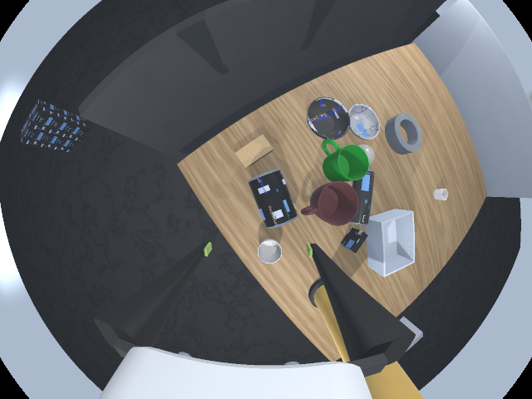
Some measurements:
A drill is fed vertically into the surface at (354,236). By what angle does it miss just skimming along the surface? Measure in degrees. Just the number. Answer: 1
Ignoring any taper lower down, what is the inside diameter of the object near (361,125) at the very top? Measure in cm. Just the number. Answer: 9
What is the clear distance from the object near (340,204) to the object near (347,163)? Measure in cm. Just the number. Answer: 1
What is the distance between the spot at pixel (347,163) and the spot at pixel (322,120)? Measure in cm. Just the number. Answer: 13
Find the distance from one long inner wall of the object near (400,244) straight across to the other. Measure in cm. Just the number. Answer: 10
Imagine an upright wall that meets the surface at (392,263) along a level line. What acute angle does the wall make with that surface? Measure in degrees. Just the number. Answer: 0
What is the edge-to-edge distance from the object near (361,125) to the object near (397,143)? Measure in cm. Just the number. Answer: 4
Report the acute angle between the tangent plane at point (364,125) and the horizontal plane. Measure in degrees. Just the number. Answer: 1
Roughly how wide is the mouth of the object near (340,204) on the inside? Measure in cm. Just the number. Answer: 9
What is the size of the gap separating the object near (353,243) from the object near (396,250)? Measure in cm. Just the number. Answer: 3
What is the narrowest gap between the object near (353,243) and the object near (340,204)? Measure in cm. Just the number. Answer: 6
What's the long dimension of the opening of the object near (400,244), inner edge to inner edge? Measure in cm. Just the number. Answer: 13
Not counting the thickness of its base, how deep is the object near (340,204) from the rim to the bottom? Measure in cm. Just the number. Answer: 9
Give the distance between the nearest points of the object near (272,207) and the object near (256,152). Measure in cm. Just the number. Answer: 3
